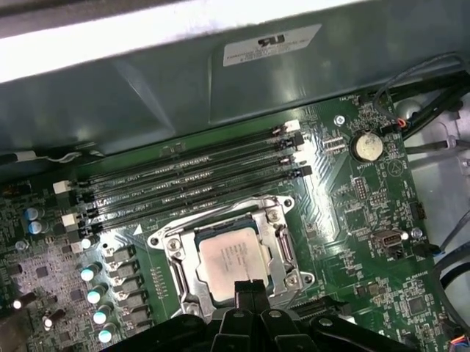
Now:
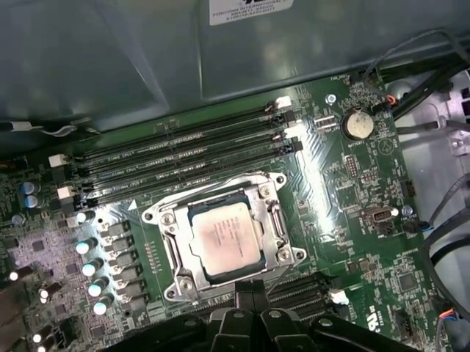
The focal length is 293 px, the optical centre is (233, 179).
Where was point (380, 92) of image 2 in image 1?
[390, 115]
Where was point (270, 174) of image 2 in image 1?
[278, 197]
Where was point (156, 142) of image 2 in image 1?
[162, 166]
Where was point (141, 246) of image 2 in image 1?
[147, 271]
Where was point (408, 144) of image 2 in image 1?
[417, 164]
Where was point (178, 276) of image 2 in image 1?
[185, 302]
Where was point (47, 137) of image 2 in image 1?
[51, 163]
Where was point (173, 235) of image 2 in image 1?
[180, 261]
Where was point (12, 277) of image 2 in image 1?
[15, 305]
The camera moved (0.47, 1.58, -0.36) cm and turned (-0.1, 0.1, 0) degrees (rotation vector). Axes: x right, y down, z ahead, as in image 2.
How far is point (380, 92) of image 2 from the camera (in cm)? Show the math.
In image 1: (390, 115)
Lens distortion: small
Corrected for the turn = (390, 115) rotated by (0.1, -0.1, 0) degrees = (389, 115)
Shift in y = 115 - 92 = 23 px
Pixels from centre = 115 - 179 = -64 px
Depth = (focal length * move down - pixels from centre * move ahead) / shift = (293 * 1.58 - (-64) * (-0.36)) / 23 = (462.94 - 23.04) / 23 = 439.9 / 23 = 19.1 cm
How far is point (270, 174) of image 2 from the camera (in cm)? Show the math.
In image 1: (278, 197)
Lens distortion: small
Corrected for the turn = (278, 197) rotated by (0.1, -0.1, 0) degrees = (277, 196)
Shift in y = 196 - 174 = 22 px
Pixels from centre = 196 - 179 = 17 px
Depth = (focal length * move down - pixels from centre * move ahead) / shift = (293 * 1.58 - 17 * (-0.36)) / 22 = (462.94 - (-6.12)) / 22 = 469.06 / 22 = 21.3 cm
